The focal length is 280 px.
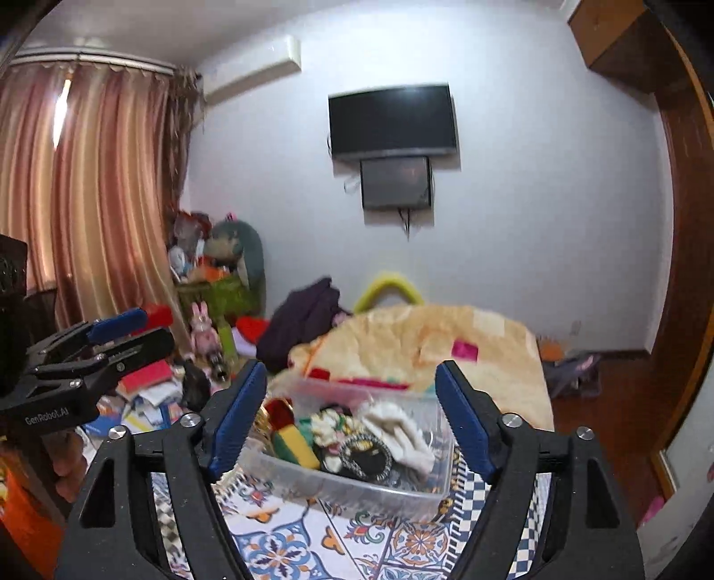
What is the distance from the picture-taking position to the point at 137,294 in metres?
1.46

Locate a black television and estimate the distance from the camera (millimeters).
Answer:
[393,120], 1308 millimeters

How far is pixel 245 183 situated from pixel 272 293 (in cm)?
84.3

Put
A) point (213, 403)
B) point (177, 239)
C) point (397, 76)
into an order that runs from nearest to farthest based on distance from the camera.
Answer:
point (213, 403)
point (397, 76)
point (177, 239)

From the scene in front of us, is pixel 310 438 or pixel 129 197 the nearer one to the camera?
pixel 310 438

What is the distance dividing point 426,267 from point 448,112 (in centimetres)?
92.9

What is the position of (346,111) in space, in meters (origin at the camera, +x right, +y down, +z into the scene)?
(-0.018, -1.087, 1.368)

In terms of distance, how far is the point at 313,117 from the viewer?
1.50m

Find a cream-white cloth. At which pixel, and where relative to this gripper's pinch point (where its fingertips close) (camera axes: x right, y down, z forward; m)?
(399, 430), offset (0.058, 0.122, 0.165)

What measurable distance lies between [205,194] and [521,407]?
2.37 meters

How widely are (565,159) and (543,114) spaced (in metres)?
0.30

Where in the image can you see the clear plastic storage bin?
[343, 483]

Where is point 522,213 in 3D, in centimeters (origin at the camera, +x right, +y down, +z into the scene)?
(99.1, -47.2, 130.1)

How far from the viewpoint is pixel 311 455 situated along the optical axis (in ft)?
0.93

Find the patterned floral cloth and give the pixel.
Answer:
[285, 546]

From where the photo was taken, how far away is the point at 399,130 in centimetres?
131.8

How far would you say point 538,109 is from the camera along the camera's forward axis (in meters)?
1.05

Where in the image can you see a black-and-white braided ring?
[366,457]

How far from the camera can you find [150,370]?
2.737ft

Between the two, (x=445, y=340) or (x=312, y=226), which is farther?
(x=312, y=226)

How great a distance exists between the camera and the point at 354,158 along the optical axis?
145.2cm

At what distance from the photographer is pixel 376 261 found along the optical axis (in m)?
1.67
